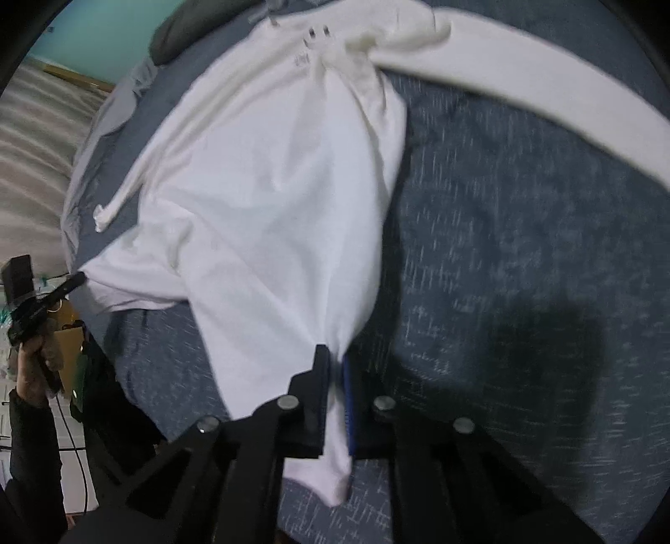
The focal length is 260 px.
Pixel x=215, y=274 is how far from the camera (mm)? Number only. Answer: 177
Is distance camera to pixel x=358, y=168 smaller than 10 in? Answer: Yes.
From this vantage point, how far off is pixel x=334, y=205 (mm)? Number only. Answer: 153
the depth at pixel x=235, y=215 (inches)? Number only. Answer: 7.4
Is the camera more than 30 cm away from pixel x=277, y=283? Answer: No.
